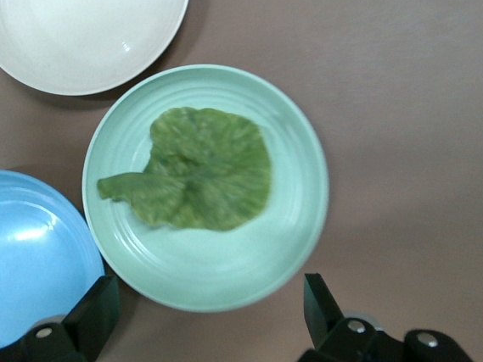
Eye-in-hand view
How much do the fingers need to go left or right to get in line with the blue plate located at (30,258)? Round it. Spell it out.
Left by seven inches.
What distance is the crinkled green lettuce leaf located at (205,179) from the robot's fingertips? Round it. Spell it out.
Five inches.
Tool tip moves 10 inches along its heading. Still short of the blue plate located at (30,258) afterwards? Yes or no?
No.
